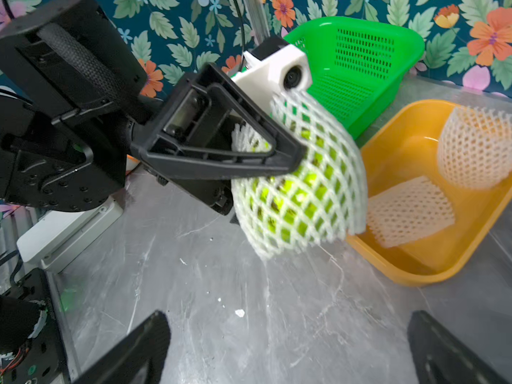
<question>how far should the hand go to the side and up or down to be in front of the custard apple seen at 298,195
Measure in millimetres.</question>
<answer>right: 8; up: 28</answer>
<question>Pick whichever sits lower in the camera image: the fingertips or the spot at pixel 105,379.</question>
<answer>the spot at pixel 105,379</answer>
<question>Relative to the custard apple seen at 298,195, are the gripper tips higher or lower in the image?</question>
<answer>lower</answer>
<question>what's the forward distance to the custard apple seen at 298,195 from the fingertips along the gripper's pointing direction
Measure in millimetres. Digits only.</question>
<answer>47</answer>
